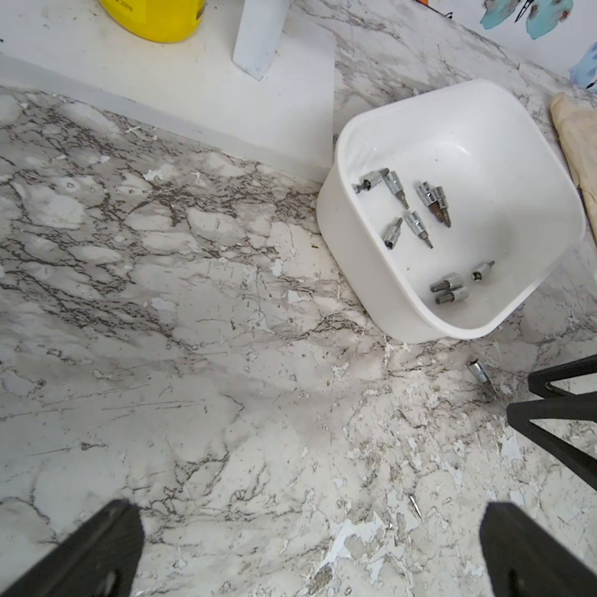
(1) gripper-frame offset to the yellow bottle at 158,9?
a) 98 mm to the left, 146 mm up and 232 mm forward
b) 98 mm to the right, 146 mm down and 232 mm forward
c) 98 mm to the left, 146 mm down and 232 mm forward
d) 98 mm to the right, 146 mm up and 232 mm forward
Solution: a)
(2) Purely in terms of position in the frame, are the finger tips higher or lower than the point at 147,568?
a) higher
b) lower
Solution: a)
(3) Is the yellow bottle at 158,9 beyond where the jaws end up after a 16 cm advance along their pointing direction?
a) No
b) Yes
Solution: b)
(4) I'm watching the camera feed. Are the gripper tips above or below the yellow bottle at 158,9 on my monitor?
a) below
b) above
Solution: a)
